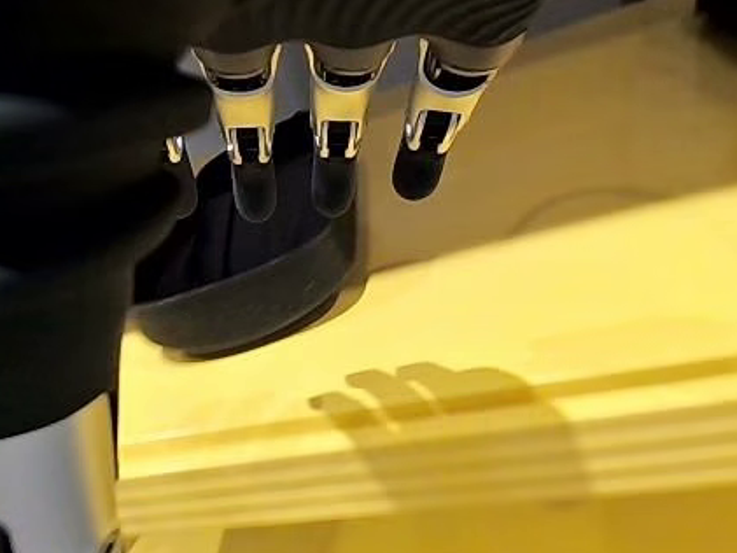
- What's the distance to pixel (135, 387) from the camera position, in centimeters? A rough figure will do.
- 25 centimeters
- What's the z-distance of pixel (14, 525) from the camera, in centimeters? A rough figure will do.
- 6 centimeters
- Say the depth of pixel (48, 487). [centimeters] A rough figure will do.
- 6 centimeters
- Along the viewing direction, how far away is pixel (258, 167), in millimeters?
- 164 millimeters
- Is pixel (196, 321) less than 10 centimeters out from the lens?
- No
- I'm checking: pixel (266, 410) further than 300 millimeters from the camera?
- No
